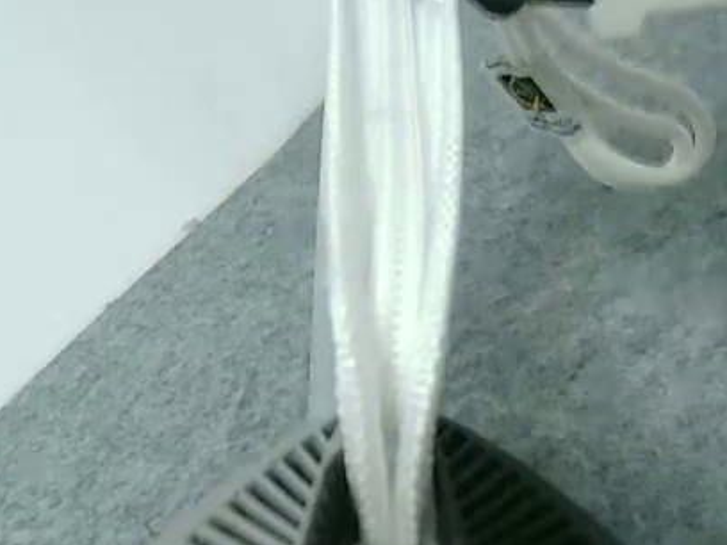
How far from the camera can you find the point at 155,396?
0.386 m

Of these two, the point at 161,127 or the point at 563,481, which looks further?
the point at 161,127

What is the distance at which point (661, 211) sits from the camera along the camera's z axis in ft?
0.969

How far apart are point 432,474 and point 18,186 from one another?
1.310ft

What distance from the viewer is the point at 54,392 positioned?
0.426 meters

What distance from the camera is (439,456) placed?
4.38 inches

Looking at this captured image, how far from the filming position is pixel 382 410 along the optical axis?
0.390 ft

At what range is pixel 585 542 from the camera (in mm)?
89

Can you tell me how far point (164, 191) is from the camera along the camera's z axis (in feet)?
1.659

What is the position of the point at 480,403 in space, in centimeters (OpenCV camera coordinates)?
(4.2, 4.7, 28.5)

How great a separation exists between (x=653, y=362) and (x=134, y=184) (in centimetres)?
33.7

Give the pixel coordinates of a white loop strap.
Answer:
(633, 122)

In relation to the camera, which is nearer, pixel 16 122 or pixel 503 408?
pixel 503 408

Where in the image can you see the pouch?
[394,248]

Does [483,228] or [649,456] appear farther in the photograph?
[483,228]

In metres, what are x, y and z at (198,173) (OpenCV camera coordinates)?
(-0.102, -0.062, 0.519)

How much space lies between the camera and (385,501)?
0.114m

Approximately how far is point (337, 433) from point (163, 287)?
0.345m

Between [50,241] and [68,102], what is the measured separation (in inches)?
3.05
